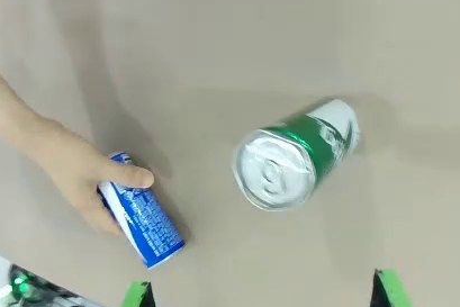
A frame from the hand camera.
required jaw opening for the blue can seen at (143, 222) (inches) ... 2.1
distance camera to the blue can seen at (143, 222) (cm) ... 44.5
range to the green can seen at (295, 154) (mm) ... 233
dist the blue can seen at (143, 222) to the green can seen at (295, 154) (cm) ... 25.9
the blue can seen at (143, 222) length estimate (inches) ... 3.8
